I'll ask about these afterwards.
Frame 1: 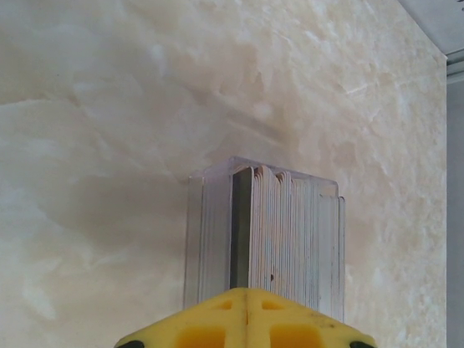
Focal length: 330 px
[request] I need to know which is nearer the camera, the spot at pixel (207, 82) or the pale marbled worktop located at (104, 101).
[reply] It's the pale marbled worktop located at (104, 101).
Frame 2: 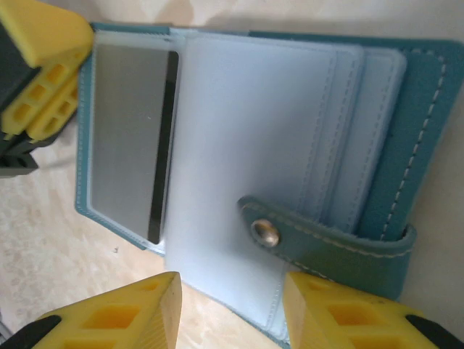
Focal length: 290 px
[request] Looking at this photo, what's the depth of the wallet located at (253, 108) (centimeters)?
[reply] It's 8.4cm away.
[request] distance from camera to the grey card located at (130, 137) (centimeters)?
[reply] Estimated at 13.2cm.
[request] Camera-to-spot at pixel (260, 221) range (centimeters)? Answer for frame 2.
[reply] Roughly 8.5cm.
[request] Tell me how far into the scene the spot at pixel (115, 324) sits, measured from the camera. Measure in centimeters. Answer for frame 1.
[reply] Roughly 15.6cm.
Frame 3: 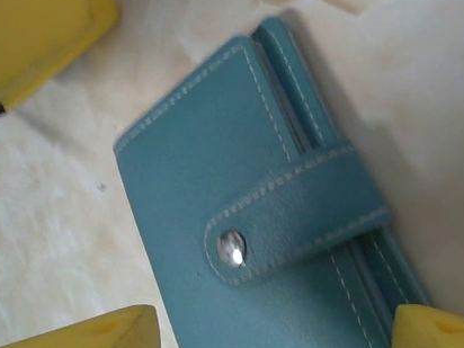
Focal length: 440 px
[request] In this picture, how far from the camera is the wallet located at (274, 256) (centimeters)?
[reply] I'd estimate 10.7cm.
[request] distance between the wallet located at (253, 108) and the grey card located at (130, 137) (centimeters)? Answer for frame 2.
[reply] Estimated: 7.1cm.
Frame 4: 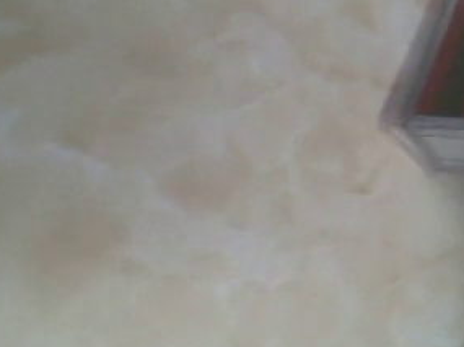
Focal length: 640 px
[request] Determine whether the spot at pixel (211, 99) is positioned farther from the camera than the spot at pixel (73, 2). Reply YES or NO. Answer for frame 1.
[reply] YES
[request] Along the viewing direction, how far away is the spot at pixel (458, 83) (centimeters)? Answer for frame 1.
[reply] Maybe 53.3cm.
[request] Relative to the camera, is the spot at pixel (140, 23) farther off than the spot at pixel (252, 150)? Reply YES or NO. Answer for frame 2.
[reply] YES
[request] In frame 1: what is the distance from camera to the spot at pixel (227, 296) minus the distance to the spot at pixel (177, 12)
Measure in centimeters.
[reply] My estimate is -10.9cm.
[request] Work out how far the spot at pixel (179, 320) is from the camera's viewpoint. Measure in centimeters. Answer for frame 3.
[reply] It's 13.9cm away.
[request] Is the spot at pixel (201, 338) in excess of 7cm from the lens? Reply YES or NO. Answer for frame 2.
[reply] YES
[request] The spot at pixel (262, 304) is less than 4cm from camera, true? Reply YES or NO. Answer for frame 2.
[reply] NO
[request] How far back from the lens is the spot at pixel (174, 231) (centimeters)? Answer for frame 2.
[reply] About 11.6cm from the camera.
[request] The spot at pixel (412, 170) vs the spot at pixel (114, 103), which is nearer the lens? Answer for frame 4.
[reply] The spot at pixel (114, 103) is closest.
